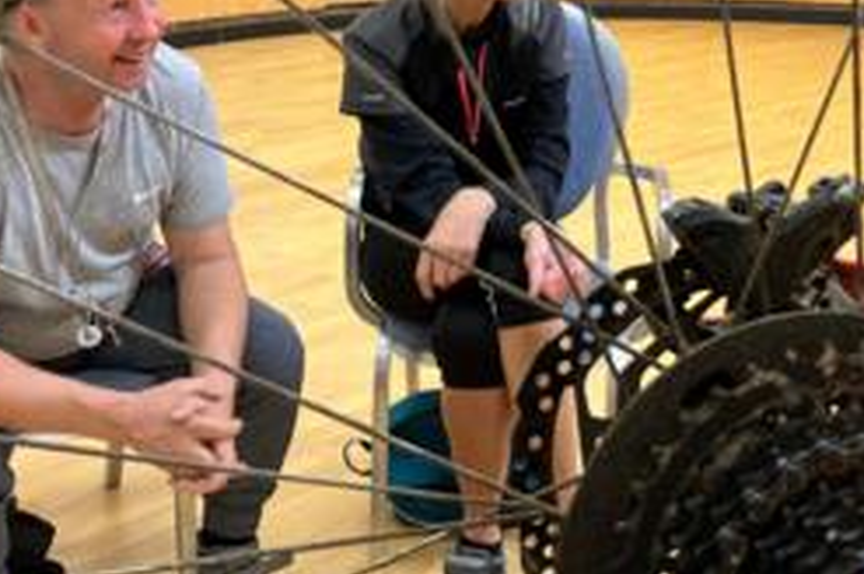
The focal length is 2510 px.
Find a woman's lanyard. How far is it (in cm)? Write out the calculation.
Position in the image: (470, 99)
Edges: (470, 141), (484, 43)
Apparent size = √((484 - 470)² + (141 - 43)²) = 99 px
Physical size ≈ 14.9 cm
Distance from the camera = focal length · physical size / apparent size = 2510 · 14.9 / 99 = 377.8 cm
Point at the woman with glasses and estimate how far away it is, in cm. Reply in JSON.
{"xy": [456, 190], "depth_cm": 372.2}
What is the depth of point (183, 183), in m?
3.49
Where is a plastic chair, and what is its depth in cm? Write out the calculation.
Position in the image: (568, 201)
Edges: (372, 523), (624, 61)
Apparent size = √((624 - 372)² + (523 - 61)²) = 526 px
Physical size ≈ 82.7 cm
Distance from the camera = focal length · physical size / apparent size = 2510 · 82.7 / 526 = 394.6 cm
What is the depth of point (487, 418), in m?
3.76
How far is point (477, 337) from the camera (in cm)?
368.7
